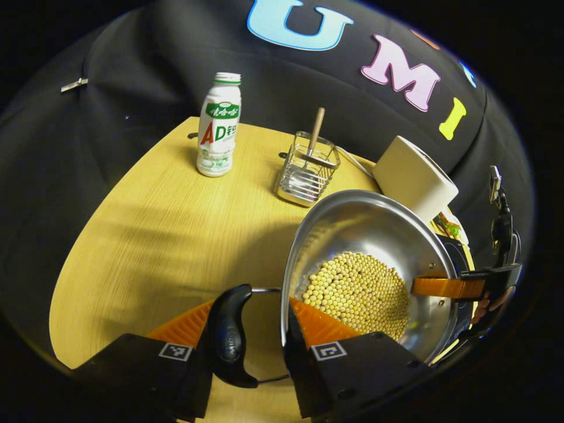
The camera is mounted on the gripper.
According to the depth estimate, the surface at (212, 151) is 26.6 centimeters from the camera.
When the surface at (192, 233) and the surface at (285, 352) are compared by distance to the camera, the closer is the surface at (285, 352).
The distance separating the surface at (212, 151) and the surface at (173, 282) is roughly 21.8 centimeters.
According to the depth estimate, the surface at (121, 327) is 10.5 centimeters from the camera.
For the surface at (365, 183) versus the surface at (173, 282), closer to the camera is the surface at (173, 282).
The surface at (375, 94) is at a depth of 49.5 centimeters.
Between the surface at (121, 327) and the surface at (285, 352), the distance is 18.2 centimeters.
